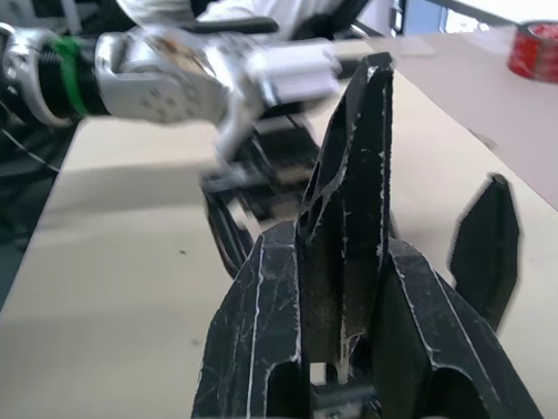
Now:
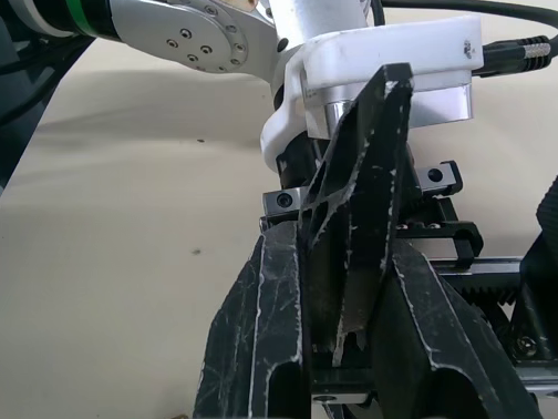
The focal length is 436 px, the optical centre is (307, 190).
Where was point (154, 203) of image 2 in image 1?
[150, 311]
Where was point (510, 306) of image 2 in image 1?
hidden
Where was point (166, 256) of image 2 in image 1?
[167, 352]
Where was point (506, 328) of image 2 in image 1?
hidden
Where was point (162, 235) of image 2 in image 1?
[161, 336]
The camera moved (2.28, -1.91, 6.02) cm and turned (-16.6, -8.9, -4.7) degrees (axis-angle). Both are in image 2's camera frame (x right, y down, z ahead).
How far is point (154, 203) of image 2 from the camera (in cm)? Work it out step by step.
In image 1: (150, 311)
Lens distortion: small
With the camera's turn undone = (150, 311) rotated by (16.6, 8.9, 4.7) degrees = (223, 170)
Shift in x = 223 - 154 = 69 px
Pixels from centre = 223 - 307 = -84 px
Depth = (focal length × move right - pixels from centre × move ahead) / shift = (436 × 2.28 - (-84) × 6.02) / 69 = (994.08 - (-505.68)) / 69 = 1499.76 / 69 = 21.7 cm
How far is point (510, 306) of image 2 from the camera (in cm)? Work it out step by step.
In image 1: hidden, so can't triangulate
Depth by eye ≈ 11.7 cm
